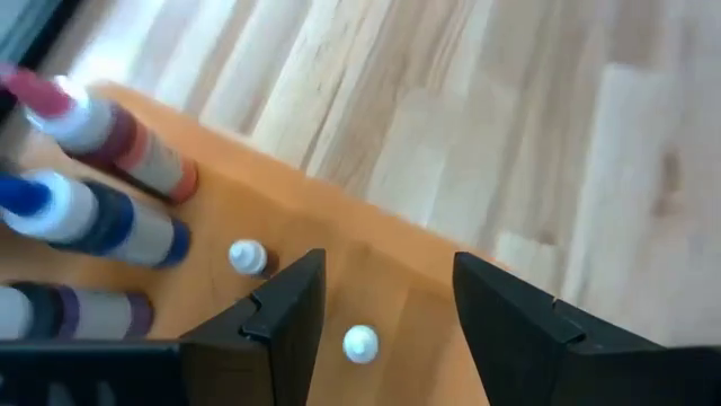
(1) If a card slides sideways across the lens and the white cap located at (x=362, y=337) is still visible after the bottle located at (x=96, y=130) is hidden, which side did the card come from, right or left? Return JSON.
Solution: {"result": "left"}
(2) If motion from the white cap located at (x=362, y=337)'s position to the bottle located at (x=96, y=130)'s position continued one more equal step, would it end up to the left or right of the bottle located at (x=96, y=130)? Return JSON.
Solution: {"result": "left"}
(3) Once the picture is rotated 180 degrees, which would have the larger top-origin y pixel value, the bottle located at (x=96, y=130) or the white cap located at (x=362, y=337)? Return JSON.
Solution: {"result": "the bottle"}
